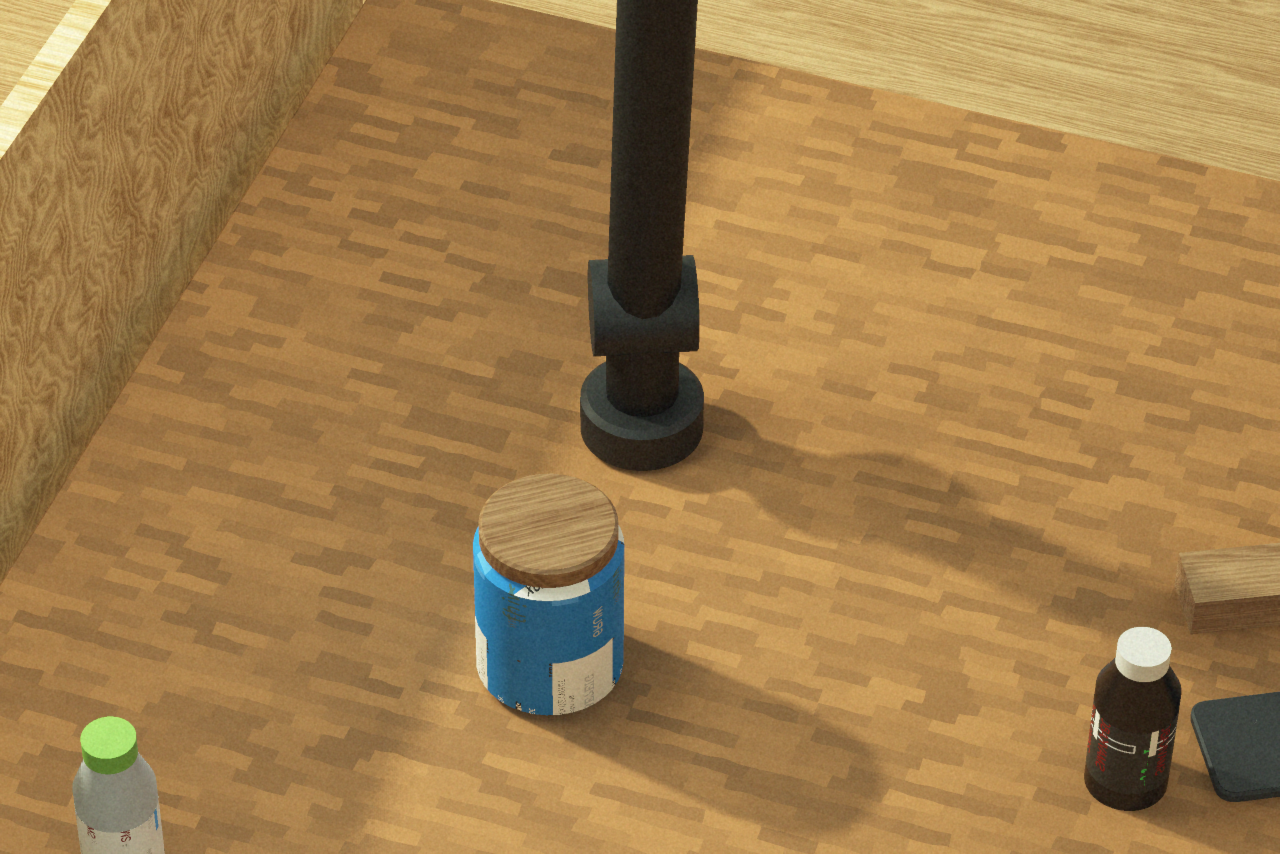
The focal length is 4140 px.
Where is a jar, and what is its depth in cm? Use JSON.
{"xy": [549, 594], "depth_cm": 234.3}
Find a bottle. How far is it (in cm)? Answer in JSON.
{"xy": [115, 793], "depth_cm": 224.1}
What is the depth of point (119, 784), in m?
2.239
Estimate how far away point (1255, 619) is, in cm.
246.8
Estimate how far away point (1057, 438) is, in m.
2.586
